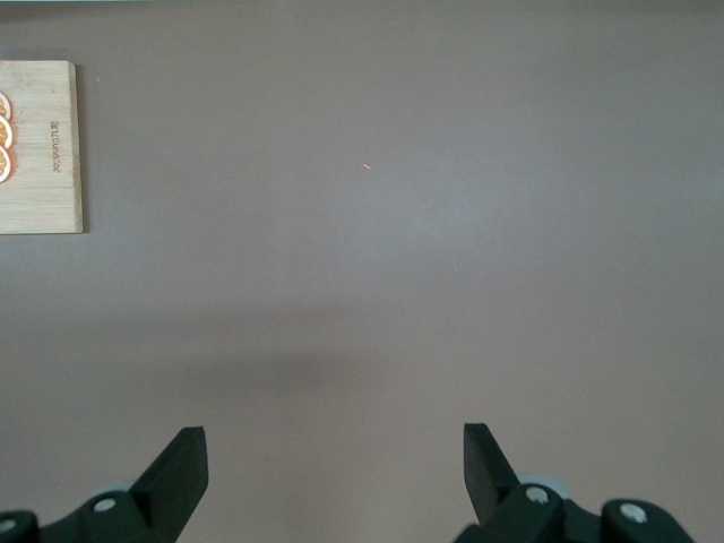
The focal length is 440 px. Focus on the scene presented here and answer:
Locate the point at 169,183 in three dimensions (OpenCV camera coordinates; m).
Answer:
(-0.281, -0.128, 0.625)

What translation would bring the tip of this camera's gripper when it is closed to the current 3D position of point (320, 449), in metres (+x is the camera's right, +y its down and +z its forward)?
(-0.055, 0.203, 0.485)

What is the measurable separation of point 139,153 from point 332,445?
0.51 m

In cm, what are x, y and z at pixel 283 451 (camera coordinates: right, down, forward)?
(-12.1, 26.6, 64.9)

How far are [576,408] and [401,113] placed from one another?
50.4cm

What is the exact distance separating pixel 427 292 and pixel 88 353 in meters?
0.51

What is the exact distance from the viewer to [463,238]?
0.63 m

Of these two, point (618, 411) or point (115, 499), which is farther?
point (618, 411)

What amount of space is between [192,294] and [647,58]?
73.5cm

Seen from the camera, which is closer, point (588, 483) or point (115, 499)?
point (115, 499)

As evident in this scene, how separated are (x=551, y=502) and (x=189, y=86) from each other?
674mm

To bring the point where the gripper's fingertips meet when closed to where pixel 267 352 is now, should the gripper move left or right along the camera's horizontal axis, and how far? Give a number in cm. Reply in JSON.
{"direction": "left", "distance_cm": 13.1}

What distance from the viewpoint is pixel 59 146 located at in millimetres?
606

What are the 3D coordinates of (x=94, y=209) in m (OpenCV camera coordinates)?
(-0.390, -0.092, 0.627)

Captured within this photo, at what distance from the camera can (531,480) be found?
64.8 cm

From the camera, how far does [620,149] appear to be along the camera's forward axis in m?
0.62

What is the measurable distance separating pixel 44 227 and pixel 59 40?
0.872 ft

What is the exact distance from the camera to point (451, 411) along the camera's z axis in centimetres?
64.7

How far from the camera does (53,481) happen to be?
65.0 cm

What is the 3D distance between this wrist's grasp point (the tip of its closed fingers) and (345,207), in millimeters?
490

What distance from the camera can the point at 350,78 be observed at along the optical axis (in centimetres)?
61.8

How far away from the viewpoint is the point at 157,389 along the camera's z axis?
2.109 feet

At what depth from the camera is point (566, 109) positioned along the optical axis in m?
0.62

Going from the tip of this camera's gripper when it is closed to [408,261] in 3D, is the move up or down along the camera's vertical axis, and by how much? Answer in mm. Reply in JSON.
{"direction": "up", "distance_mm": 76}

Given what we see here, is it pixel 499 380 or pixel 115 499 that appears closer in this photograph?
pixel 115 499
